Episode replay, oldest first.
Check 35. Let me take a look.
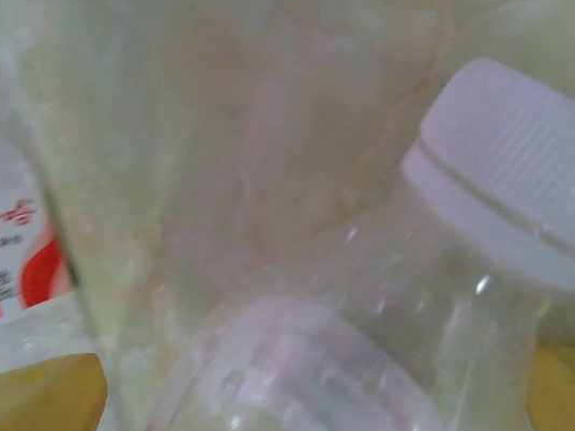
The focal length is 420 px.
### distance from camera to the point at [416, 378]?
9.8 cm

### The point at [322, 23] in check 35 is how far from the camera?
10.1 cm

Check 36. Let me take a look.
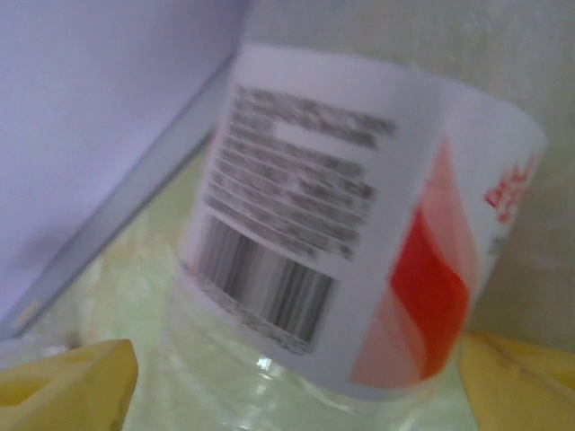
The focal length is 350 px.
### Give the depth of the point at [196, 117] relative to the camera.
16.1 cm

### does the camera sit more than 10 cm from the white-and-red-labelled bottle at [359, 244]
nope

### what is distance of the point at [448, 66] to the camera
10.0 cm

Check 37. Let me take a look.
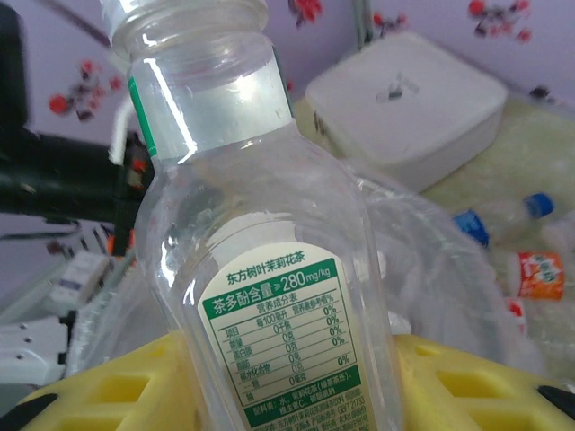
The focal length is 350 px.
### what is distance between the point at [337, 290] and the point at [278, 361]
1.8 cm

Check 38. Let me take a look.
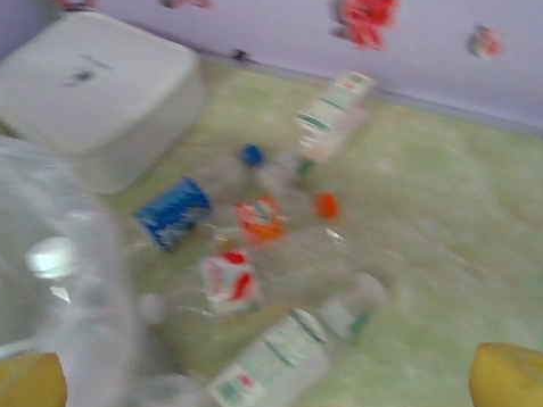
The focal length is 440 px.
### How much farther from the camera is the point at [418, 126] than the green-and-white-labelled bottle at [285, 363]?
22.4 cm

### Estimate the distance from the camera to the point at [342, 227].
53.6 cm

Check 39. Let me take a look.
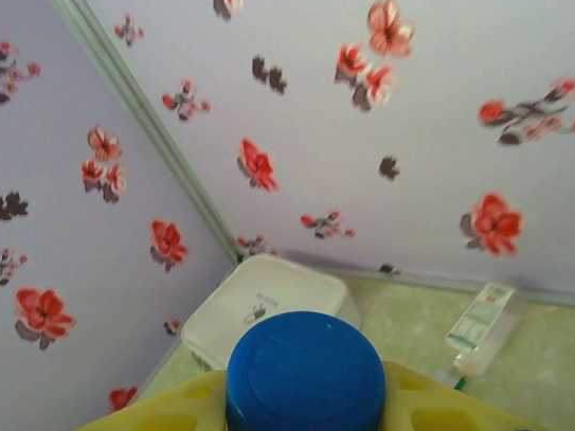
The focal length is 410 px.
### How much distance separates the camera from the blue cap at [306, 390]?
7.5 cm

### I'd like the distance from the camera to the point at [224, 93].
70.9 cm

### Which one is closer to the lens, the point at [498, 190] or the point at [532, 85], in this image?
the point at [532, 85]

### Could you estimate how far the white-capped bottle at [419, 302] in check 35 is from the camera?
9.9 cm

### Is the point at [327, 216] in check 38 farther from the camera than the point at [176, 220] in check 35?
yep

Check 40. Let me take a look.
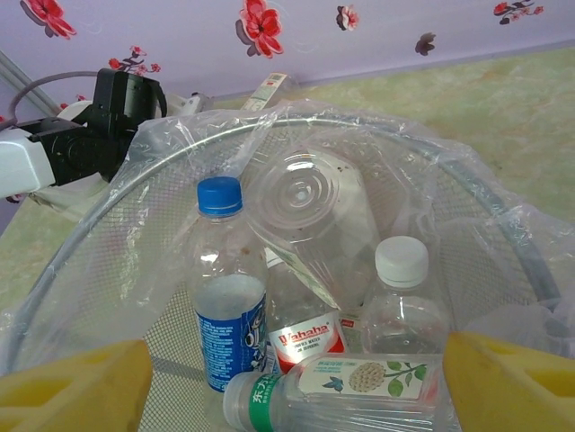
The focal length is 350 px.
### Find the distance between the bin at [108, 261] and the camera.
23.2 cm

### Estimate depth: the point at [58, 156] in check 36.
17.2 cm

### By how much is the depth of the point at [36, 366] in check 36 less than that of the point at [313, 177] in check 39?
65.5 cm

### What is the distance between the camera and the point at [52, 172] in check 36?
17.9 cm

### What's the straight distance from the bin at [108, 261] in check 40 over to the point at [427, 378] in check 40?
21.0 cm

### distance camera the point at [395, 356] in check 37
7.6 cm

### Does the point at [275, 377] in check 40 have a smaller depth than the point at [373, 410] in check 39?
nope

